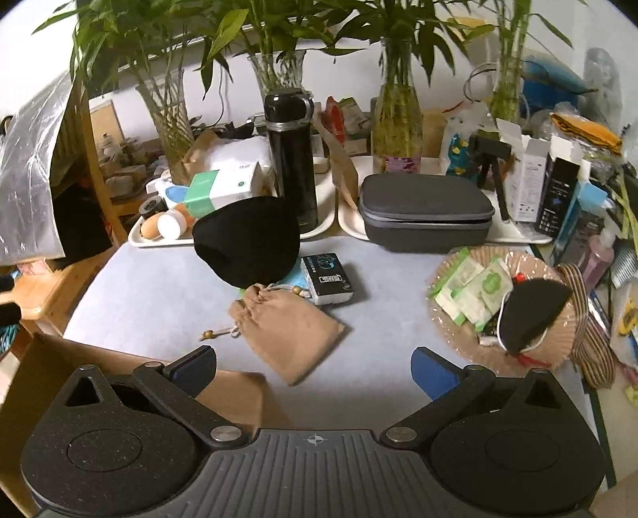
Input: the depth at the black flask near <293, 159>? Give it in cm. Round it. Return JSON.
Output: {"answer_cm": 41}
Input: Length of the straight line joining the woven plate near <451, 338> and the black flask near <293, 159>? Give it in cm. Round it. Return JSON.
Output: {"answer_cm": 33}
Input: What's the depth to the black eye mask near <530, 311>? Give it in cm. Round it. Return JSON.
Output: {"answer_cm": 30}
Input: Find the distance between the small dark box near <327, 277> and the camera. Give it in cm. Round it. Return JSON.
Output: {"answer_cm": 38}
Input: Tell me if the blue-grey table near <159, 287> is nearer to the camera than 25 cm. Return JSON.
Output: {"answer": false}
Input: Say whether point <80, 133> sits closer to the lens than the tan drawstring pouch near <289, 328> does. Return JSON.
Output: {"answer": false}
